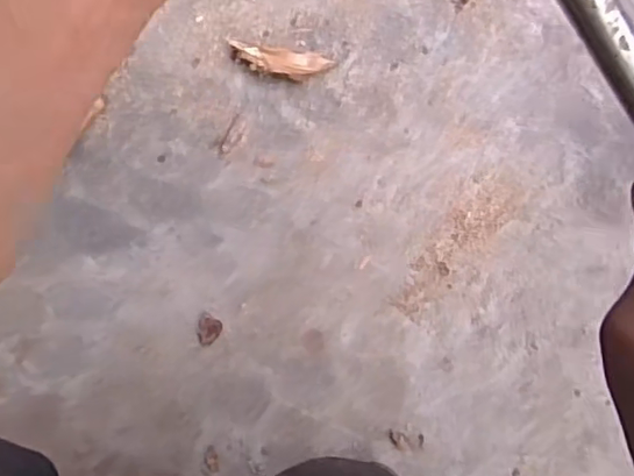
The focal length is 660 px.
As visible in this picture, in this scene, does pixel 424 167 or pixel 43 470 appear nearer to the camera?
pixel 43 470

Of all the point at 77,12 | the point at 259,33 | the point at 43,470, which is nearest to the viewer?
the point at 77,12

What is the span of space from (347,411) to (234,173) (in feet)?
0.985

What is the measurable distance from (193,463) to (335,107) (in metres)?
0.439

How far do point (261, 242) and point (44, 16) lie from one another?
56.6 centimetres

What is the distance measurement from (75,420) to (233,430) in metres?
0.173

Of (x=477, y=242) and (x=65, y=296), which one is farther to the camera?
(x=477, y=242)

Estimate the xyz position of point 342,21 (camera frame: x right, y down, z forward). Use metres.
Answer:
(0.028, -0.259, 0.807)

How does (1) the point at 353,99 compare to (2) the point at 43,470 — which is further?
(1) the point at 353,99

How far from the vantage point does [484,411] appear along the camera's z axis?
77.0 centimetres

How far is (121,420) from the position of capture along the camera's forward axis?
71.5 centimetres

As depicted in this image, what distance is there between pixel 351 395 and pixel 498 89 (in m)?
0.407

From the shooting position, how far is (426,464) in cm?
75.9

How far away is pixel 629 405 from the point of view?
0.804ft

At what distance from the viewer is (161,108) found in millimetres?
762

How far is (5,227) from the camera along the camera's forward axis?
0.834 ft

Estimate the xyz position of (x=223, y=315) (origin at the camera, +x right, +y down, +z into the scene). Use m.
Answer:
(-0.106, 0.087, 0.736)

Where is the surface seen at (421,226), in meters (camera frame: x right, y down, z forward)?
(0.120, -0.013, 0.788)

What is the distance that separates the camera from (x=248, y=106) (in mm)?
778

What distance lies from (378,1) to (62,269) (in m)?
0.490

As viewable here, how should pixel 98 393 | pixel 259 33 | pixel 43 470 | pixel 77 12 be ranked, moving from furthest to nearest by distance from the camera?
pixel 259 33
pixel 98 393
pixel 43 470
pixel 77 12

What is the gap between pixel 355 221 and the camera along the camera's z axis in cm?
78.6

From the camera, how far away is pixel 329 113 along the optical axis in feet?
2.607
